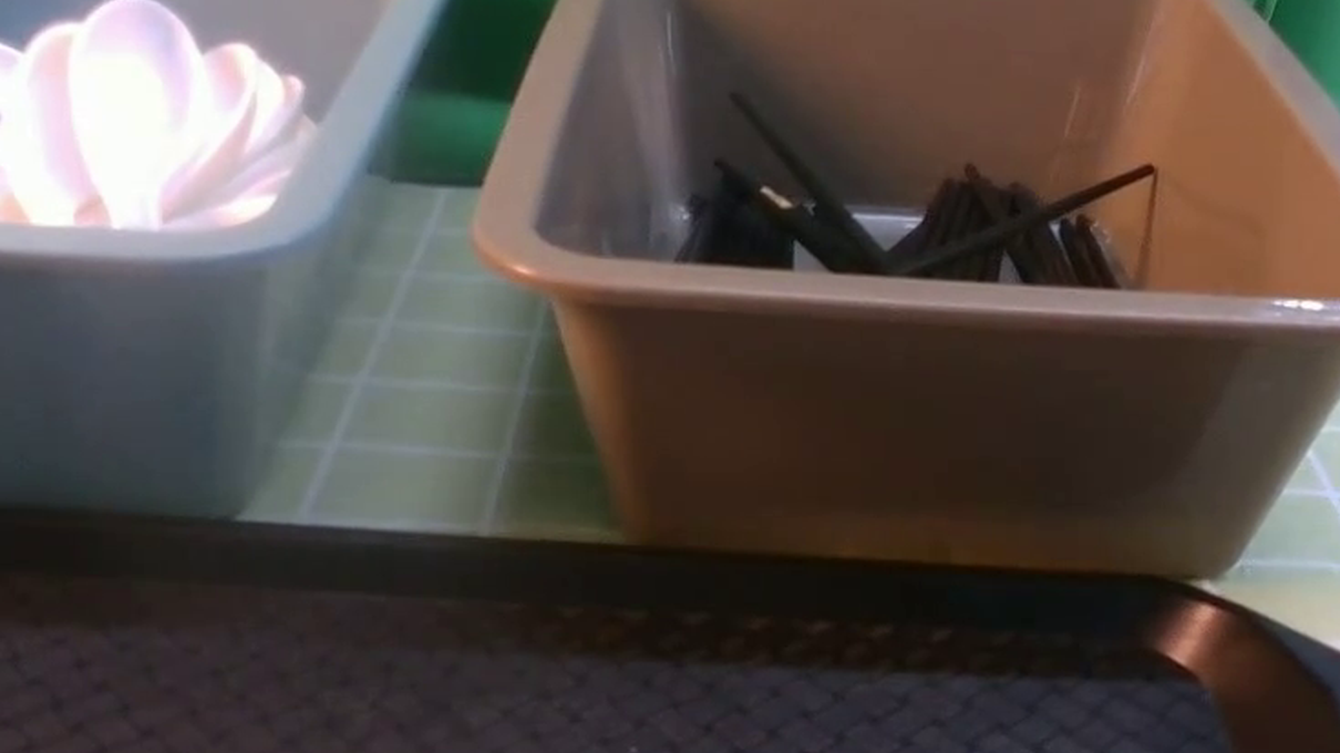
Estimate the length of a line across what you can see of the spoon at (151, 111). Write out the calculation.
Physical size ≈ 3.7 cm
Endpoints: (72, 111), (201, 111)
Apparent size = 201 - 72 = 129 px
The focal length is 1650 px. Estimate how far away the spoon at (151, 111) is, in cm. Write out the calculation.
Depth = focal length * physical size / apparent size = 1650 * 3.7 / 129 = 47.3 cm
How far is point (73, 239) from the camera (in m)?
0.355
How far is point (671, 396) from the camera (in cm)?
38.4
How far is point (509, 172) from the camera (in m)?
0.402
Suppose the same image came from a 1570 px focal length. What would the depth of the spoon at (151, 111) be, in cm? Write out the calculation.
Depth = focal length * physical size / apparent size = 1570 * 3.7 / 129 = 45.0 cm
